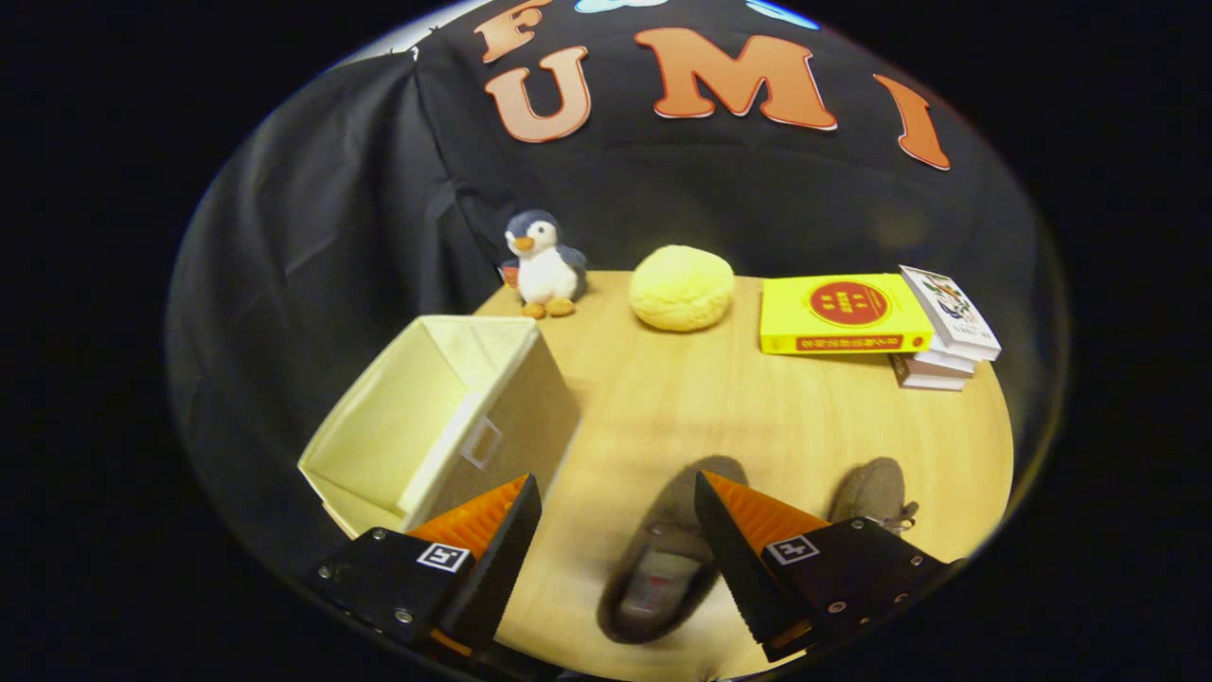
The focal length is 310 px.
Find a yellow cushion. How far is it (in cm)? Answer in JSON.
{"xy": [682, 288], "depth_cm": 41.6}
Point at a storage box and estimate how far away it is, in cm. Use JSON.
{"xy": [427, 417], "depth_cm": 34.2}
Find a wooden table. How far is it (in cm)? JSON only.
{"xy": [757, 417], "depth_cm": 33.0}
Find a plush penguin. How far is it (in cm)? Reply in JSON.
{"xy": [543, 262], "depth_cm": 51.9}
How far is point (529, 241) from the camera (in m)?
0.478
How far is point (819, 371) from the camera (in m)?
0.350
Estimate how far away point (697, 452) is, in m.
0.316
